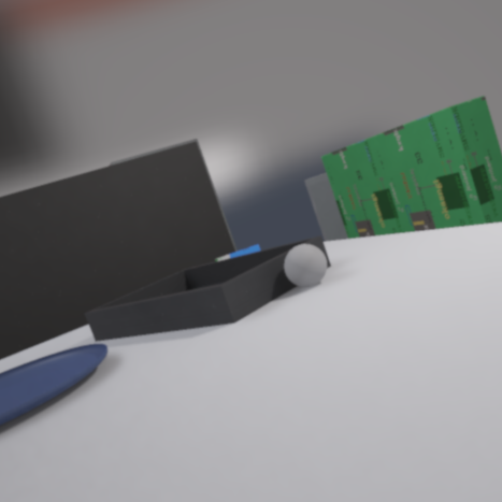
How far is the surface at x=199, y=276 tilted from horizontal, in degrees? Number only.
90

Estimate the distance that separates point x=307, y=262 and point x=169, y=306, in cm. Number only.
13.8

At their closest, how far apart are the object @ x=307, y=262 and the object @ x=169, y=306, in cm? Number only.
0.5

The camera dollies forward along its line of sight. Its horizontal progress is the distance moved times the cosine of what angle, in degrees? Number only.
5

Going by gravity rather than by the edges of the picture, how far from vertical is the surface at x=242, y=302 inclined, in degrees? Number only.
0

